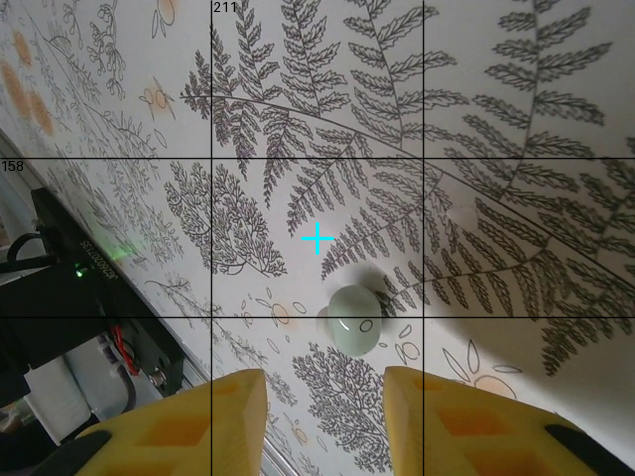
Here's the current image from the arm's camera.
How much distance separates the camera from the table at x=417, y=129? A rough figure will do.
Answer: 9 cm.
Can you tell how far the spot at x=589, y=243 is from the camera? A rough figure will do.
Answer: 7 cm.
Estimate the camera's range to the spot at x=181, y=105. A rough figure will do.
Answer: 14 cm.
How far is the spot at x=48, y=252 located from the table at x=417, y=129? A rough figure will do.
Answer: 36 cm.
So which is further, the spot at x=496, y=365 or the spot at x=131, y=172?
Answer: The spot at x=131, y=172.
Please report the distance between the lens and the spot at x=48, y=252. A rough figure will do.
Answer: 33 cm.
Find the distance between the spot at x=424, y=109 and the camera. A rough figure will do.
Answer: 8 cm.
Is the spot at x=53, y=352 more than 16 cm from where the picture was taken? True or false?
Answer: True.
